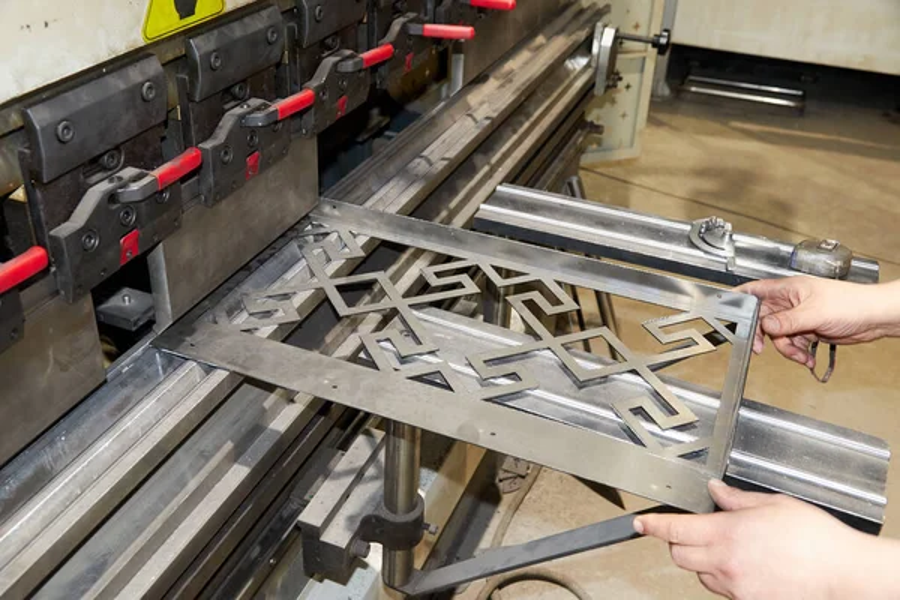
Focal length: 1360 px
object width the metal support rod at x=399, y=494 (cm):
3.6
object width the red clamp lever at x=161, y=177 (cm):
2.2
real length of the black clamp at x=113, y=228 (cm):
14.3
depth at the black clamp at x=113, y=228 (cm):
130.0
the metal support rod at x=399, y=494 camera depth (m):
1.488
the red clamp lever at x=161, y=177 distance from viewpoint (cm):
132.8
